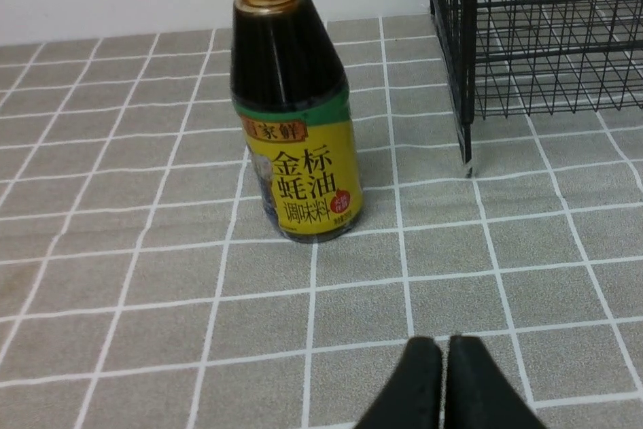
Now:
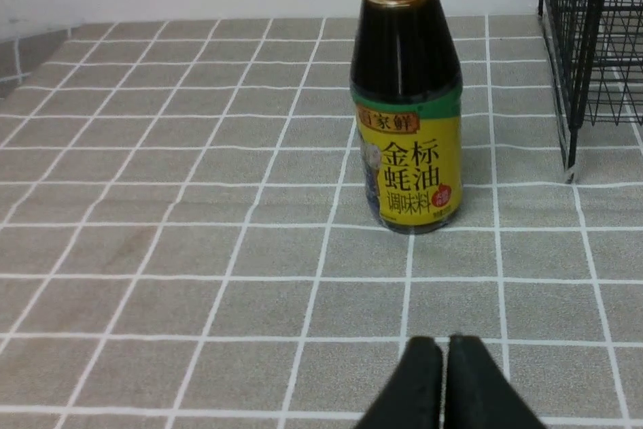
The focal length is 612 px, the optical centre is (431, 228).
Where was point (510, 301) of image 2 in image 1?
[415, 300]
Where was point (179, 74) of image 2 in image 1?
[60, 98]
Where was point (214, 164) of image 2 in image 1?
[101, 190]
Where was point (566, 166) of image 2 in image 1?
[464, 161]
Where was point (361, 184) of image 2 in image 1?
[258, 196]
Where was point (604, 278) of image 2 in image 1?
[505, 267]
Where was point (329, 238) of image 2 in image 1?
[228, 255]
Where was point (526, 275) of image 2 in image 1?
[430, 272]
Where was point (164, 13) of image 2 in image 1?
[40, 35]
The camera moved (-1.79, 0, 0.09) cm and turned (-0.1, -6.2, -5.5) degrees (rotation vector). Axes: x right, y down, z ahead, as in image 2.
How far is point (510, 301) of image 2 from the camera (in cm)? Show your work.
In image 1: (415, 300)
Lens distortion: small
Without the rotation = (415, 300) rotated by (0.1, 6.2, 5.5) degrees = (474, 300)
Shift in x = 474 - 510 = -36 px
Pixels from centre = 474 - 431 = 43 px
Depth = (focal length × move right - pixels from centre × move ahead) / shift = (612 × (-1.79) - 43 × 0.09) / (-36) = (-1095.48 - 3.87) / (-36) = -1099.35 / (-36) = 30.5 cm
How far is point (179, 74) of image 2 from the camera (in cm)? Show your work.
In image 1: (60, 98)
Lens distortion: small
Without the rotation = (60, 98) rotated by (0.1, 6.2, 5.5) degrees = (158, 74)
Shift in x = 158 - 179 = -21 px
Pixels from centre = 158 - 431 = -273 px
Depth = (focal length × move right - pixels from centre × move ahead) / shift = (612 × (-1.79) - (-273) × 0.09) / (-21) = (-1095.48 - (-24.57)) / (-21) = -1070.91 / (-21) = 51.0 cm
